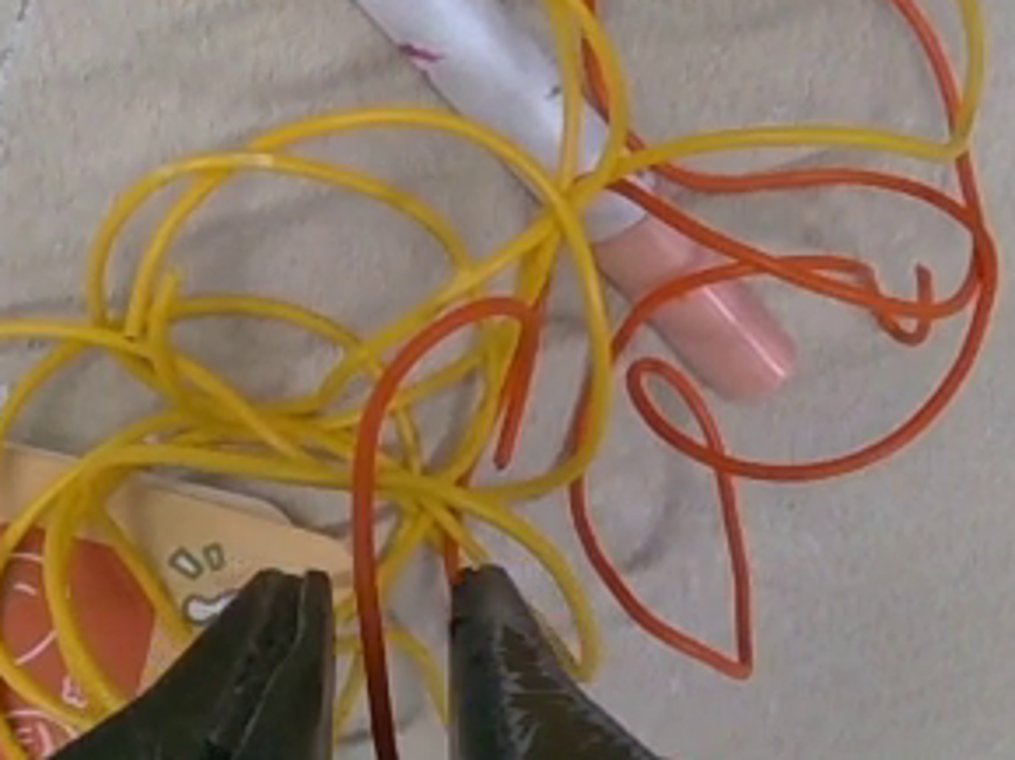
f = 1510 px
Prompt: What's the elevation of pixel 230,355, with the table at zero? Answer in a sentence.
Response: Its height is 0 mm.

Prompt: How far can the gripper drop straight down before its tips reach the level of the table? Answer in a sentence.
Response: The drop is 46 mm.

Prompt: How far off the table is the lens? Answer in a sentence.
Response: It's 185 mm up.

